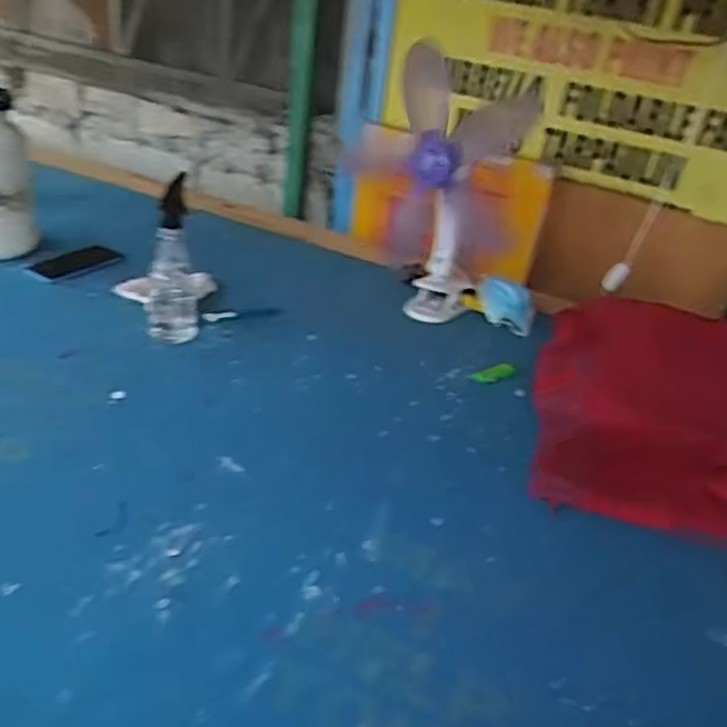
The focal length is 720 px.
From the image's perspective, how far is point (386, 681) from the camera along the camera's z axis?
645mm

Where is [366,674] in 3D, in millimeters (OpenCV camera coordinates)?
(3, 280, 648)

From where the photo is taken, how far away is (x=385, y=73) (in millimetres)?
1515

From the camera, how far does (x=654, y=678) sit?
676mm

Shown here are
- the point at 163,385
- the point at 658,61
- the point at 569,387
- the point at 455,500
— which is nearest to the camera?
the point at 455,500

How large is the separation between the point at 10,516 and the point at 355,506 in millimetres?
373

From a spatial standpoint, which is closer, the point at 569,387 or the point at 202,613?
the point at 202,613

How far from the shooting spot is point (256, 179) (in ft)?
5.92

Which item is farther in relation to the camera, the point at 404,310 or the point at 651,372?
the point at 404,310

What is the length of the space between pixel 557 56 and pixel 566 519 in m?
0.92

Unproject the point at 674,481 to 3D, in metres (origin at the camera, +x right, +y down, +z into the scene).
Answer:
(0.375, 0.143, 0.867)

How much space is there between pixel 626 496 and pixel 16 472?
0.73m

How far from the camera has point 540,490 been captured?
0.88m

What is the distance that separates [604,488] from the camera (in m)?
0.93

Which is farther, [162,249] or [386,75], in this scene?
[386,75]

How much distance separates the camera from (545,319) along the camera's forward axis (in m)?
1.30

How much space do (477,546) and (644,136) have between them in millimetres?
900

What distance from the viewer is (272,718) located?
0.60 meters

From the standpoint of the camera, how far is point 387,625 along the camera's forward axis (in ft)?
2.30

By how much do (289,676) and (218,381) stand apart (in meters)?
0.48

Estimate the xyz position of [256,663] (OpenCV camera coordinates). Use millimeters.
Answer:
(-96, 267, 640)

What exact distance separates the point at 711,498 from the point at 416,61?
755 mm

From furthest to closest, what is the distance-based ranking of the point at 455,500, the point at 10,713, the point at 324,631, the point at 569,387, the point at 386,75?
the point at 386,75, the point at 569,387, the point at 455,500, the point at 324,631, the point at 10,713
